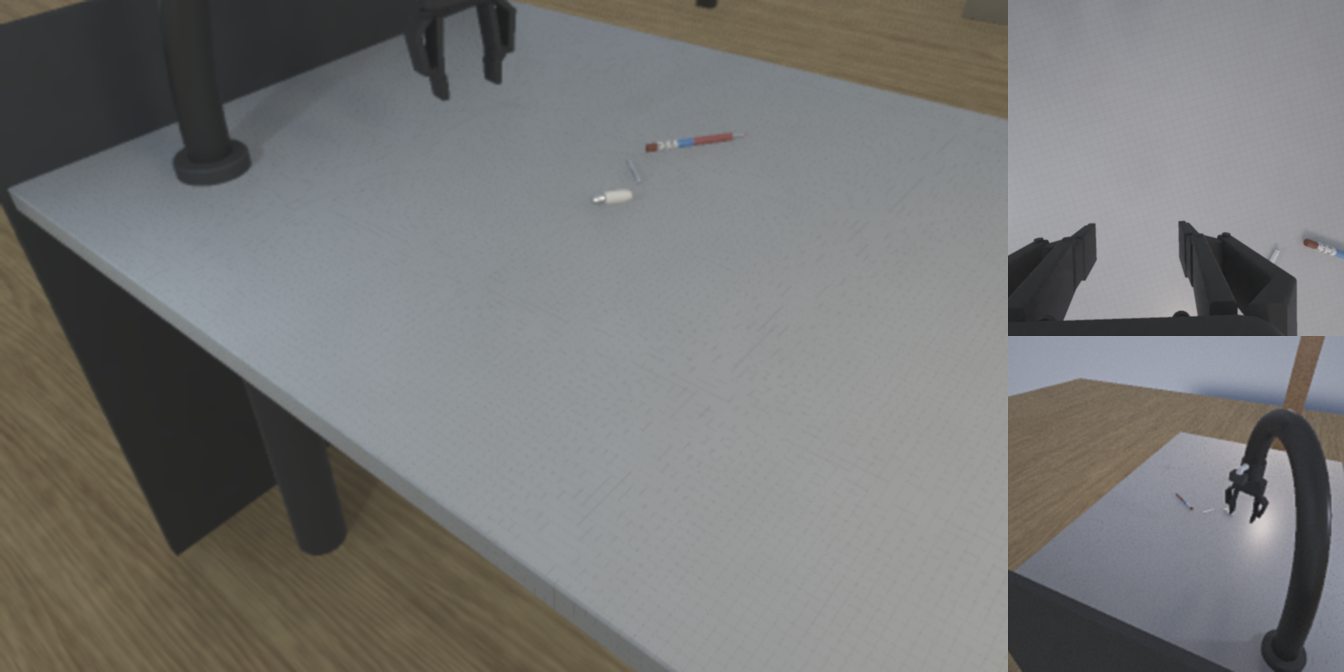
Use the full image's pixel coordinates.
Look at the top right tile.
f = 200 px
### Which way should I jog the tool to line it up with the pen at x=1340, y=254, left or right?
Right.

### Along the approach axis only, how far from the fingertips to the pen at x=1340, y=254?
0.110 metres.

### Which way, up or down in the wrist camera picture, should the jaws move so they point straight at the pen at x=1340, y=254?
Down.

